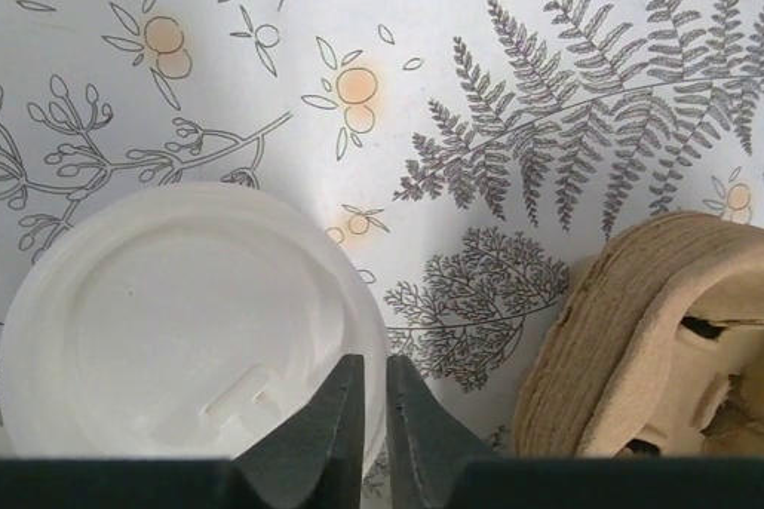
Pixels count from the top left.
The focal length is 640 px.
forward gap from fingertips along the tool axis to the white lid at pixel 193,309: 3 cm
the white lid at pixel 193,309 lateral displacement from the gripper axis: left 5 cm
